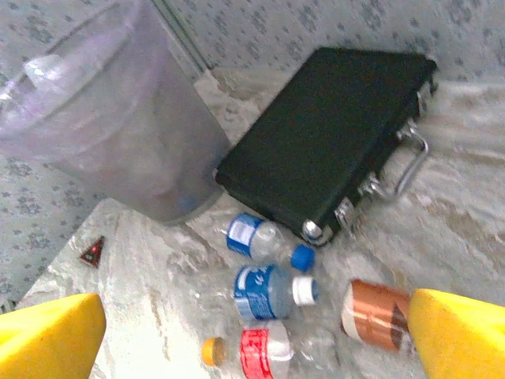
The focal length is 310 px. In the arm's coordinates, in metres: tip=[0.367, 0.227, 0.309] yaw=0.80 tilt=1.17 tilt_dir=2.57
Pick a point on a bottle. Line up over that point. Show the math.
Bottle: at (256, 238)
Spot straight below the gripper: below the picture
Gap right in the picture ≈ -0.104 m
Gap up in the picture ≈ 0.167 m
Picture right, in the arm's axes = (cos(yaw), sin(yaw)) = (cos(0.80), sin(0.80)) = (0.697, 0.717)
Picture up, in the arm's axes = (-sin(yaw), cos(yaw)) = (-0.717, 0.697)
Move = gap right × picture right + gap up × picture up = -0.104 × (0.697, 0.717) + 0.167 × (-0.717, 0.697) = (-0.192, 0.042) m
New position = tip + move = (0.367, 0.227) + (-0.192, 0.042) = (0.175, 0.269) m
Distance to move = √((-0.192)² + 0.042²) = 0.197 m
Already lined up (within 0.02 m)? 0.197 ≥ 0.02, so no
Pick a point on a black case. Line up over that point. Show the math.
Black case: at (312, 154)
Spot straight below the gripper: below the picture
Gap right in the picture ≈ -0.011 m
Gap up in the picture ≈ 0.261 m
Picture right, in the arm's axes = (cos(yaw), sin(yaw)) = (cos(0.80), sin(0.80)) = (0.697, 0.717)
Picture up, in the arm's axes = (-sin(yaw), cos(yaw)) = (-0.717, 0.697)
Move = gap right × picture right + gap up × picture up = -0.011 × (0.697, 0.717) + 0.261 × (-0.717, 0.697) = (-0.195, 0.174) m
New position = tip + move = (0.367, 0.227) + (-0.195, 0.174) = (0.172, 0.401) m
Distance to move = √((-0.195)² + 0.174²) = 0.261 m
Already lined up (within 0.02 m)? 0.261 ≥ 0.02, so no
